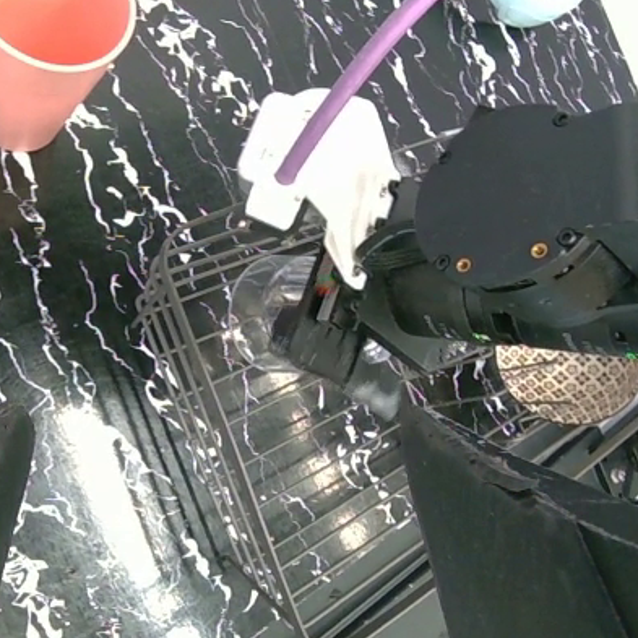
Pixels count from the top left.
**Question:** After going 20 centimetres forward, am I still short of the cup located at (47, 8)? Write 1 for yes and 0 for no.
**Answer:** 1

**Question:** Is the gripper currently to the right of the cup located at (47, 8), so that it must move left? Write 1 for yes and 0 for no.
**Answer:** 1

